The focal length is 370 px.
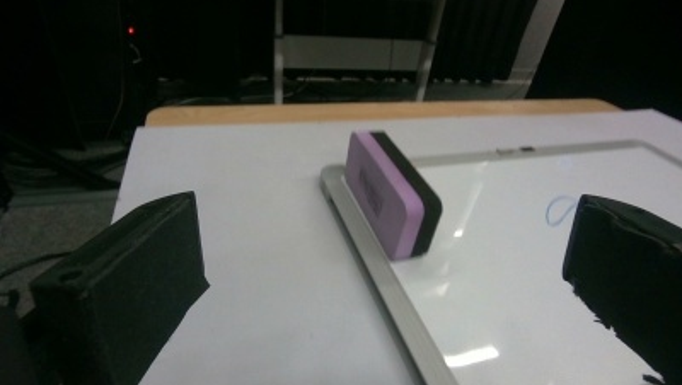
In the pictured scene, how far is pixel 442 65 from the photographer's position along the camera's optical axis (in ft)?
7.79

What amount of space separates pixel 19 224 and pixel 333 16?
1522 mm

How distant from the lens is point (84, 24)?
1190 millimetres

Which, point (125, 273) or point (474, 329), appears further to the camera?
point (474, 329)

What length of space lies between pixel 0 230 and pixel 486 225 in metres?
1.35

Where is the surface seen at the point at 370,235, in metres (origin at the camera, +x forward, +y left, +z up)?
(0.279, -0.023, -0.033)

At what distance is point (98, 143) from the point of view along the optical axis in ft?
4.70

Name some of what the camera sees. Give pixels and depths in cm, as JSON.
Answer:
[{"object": "eraser", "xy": [393, 193], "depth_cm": 25.0}]

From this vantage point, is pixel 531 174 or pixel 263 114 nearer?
pixel 531 174

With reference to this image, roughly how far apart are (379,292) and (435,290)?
3.9 centimetres

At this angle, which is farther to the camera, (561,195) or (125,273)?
(561,195)

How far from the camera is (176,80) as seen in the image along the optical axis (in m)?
1.97

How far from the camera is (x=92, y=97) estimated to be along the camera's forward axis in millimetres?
1328

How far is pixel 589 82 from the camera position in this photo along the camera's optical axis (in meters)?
1.20

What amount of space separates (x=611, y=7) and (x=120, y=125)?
5.670 ft

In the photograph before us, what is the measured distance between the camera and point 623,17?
107.5 cm

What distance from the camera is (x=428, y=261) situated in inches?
10.54

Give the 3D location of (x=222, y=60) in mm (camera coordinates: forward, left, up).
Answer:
(1664, 530, 592)
